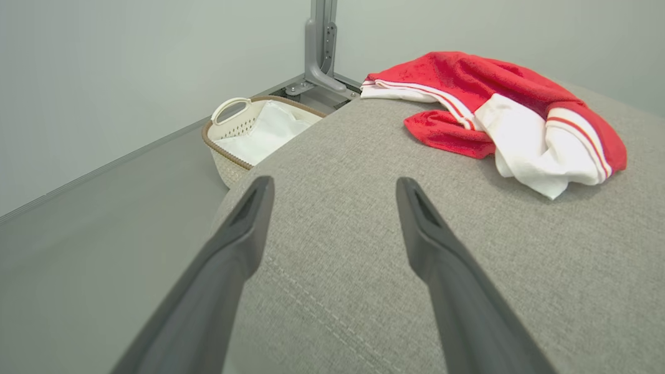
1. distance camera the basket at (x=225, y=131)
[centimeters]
62.7 cm or so.
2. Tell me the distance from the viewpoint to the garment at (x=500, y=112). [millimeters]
252 mm, roughly.
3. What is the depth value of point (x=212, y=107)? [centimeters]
Its depth is about 75.2 cm.
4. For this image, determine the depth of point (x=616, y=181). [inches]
The camera is 10.1 in from point (x=616, y=181).
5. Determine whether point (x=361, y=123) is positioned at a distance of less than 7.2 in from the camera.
no
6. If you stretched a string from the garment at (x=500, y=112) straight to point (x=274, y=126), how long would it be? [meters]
I'd say 0.541 m.
